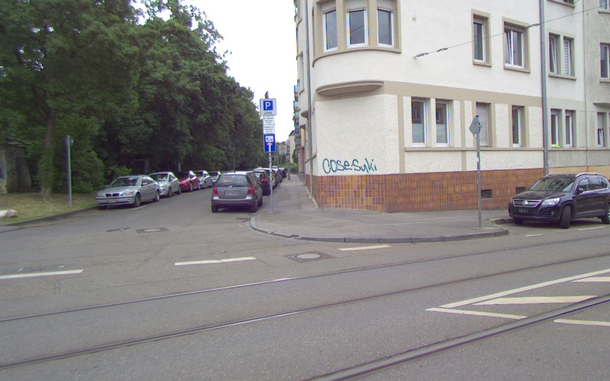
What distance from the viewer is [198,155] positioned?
4971cm

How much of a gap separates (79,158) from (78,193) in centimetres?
173

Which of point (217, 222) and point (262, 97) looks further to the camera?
point (262, 97)

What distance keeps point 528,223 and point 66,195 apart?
18.1 m

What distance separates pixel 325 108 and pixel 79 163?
15.7 meters

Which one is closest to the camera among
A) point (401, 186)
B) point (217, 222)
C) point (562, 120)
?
point (217, 222)

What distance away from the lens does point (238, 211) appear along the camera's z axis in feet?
54.0

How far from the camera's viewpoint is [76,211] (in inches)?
703

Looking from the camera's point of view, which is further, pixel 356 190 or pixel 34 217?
pixel 34 217

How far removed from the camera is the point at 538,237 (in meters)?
9.56

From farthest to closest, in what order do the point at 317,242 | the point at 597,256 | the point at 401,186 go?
the point at 401,186, the point at 317,242, the point at 597,256

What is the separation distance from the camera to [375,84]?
13.6 m

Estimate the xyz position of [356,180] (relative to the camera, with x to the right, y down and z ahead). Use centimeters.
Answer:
(182, -32, 1422)

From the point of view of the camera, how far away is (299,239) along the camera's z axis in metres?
9.89

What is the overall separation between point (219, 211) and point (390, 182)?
22.5ft

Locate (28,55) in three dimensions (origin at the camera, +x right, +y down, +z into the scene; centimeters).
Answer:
(-1366, -649, 2135)

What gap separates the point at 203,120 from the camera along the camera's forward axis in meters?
39.0

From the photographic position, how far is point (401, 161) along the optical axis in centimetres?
1404

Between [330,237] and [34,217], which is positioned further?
[34,217]

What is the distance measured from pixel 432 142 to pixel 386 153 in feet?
7.10

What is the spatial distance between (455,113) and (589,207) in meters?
5.42

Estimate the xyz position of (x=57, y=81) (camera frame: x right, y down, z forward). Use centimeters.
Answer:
(-1020, -433, 1775)

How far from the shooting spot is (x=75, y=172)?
76.2 ft
